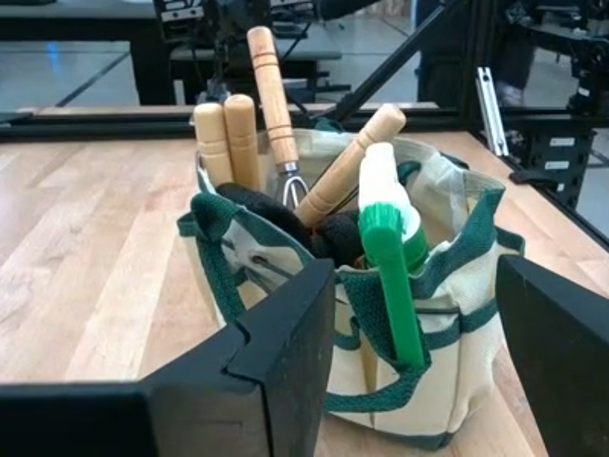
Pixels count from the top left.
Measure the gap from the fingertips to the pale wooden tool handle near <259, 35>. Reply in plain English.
That's about 26.4 cm.
